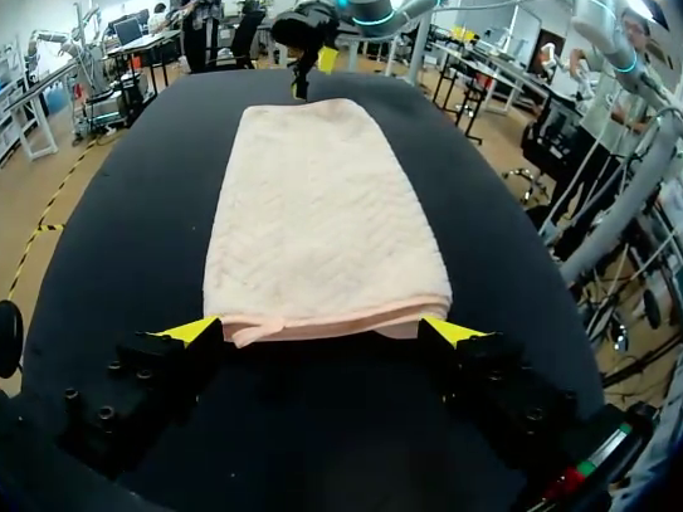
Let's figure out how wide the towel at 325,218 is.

20.2 centimetres.

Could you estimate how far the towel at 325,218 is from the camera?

24.4 centimetres.

